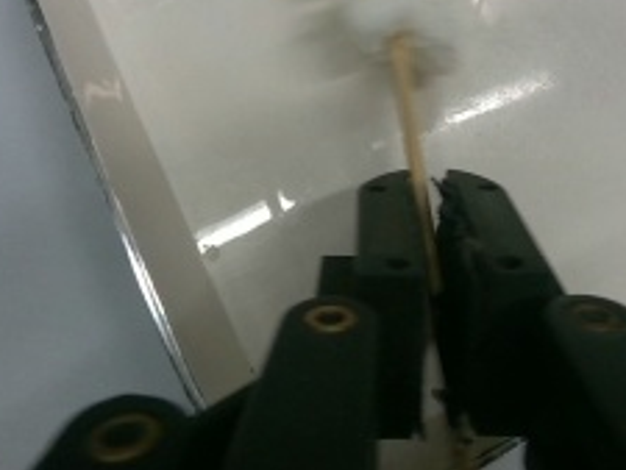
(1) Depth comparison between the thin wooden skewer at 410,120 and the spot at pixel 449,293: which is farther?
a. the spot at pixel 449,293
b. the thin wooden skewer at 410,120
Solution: b.
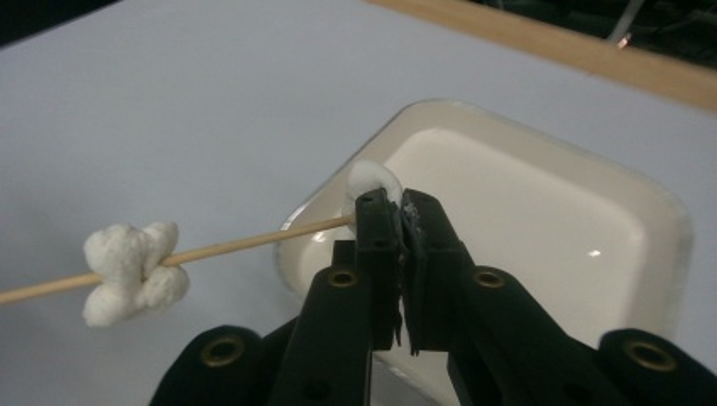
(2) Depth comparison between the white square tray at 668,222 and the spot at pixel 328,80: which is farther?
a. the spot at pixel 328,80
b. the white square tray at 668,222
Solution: a.
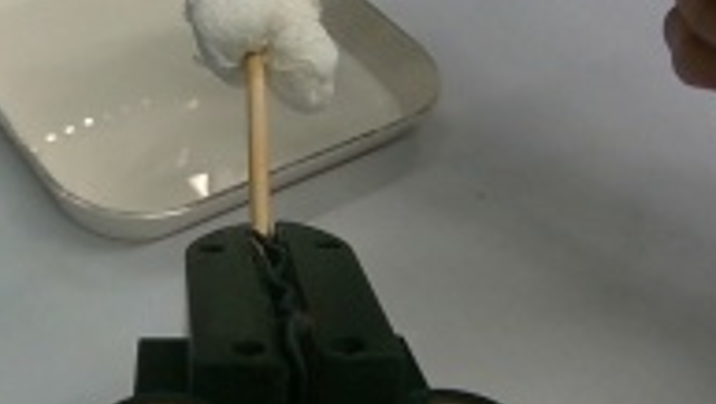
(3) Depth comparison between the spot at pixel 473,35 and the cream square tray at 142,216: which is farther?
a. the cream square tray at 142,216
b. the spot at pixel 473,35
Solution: b.
